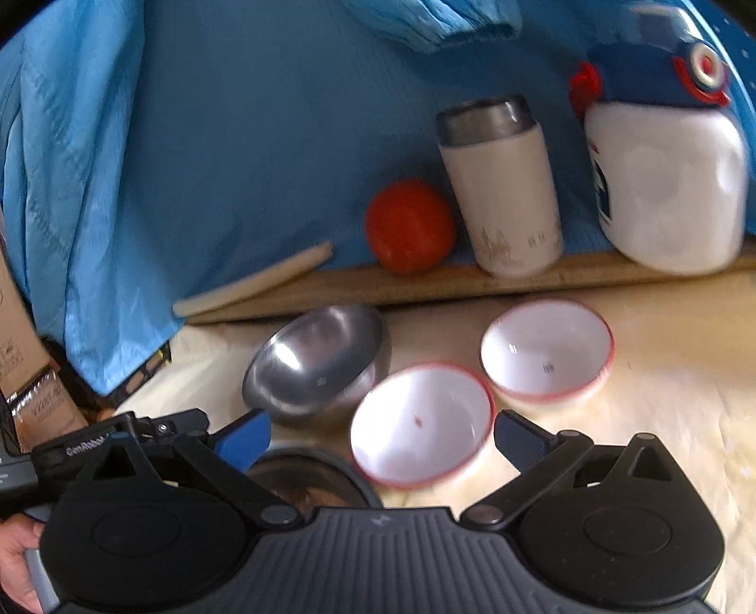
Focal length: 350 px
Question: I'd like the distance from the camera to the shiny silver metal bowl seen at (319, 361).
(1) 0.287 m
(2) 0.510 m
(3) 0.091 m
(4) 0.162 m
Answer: 1

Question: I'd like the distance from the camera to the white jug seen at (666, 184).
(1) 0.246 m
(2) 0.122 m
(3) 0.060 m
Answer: 2

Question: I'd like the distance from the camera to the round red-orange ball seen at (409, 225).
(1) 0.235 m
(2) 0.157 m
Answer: 1

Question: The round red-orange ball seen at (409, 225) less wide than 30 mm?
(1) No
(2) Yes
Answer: 1

